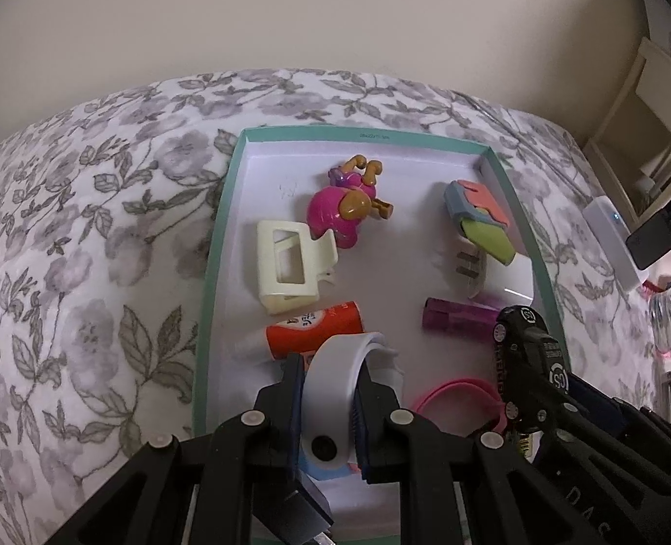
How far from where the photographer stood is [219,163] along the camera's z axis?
0.803 feet

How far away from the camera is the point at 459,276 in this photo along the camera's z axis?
0.667 feet

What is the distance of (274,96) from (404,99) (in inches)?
6.20

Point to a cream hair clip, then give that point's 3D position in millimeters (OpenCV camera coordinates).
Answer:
(287, 267), at (-27, -3, 168)

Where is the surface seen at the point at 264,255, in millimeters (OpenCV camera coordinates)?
(-40, -9, 166)

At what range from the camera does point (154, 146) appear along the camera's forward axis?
25.7 centimetres

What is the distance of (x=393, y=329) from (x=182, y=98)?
1.239ft

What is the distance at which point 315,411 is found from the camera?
94mm

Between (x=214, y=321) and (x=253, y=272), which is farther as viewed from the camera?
(x=253, y=272)

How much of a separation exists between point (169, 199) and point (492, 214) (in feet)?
0.83

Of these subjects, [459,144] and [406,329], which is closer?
[406,329]

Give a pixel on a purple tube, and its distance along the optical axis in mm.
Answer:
[456, 321], 176 mm

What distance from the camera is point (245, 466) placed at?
0.06 m

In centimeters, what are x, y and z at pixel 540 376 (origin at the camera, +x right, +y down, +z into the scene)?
(9.8, 4.8, 11.1)

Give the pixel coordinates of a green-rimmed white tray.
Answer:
(210, 291)

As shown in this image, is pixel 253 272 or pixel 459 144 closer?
pixel 253 272

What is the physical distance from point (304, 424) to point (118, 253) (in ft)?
0.68

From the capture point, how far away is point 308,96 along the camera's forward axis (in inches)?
12.05

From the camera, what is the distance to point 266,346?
17.1 centimetres

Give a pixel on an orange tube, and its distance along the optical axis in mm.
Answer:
[314, 332], 153 mm

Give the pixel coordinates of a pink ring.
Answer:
(459, 393)

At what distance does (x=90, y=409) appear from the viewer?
13.8cm

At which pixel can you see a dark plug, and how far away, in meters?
(296,514), 0.097 meters
